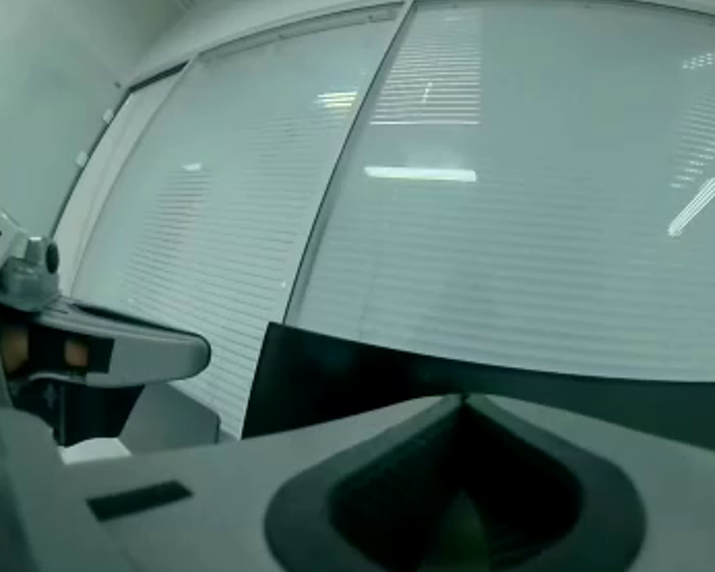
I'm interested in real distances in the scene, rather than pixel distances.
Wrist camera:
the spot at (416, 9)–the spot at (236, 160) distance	82.0 centimeters.
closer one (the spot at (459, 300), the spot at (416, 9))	The spot at (459, 300).
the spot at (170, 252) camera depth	98.9 centimeters.
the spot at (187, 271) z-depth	91.7 centimeters.
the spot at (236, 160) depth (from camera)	96.6 centimeters.
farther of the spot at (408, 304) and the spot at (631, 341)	The spot at (408, 304).
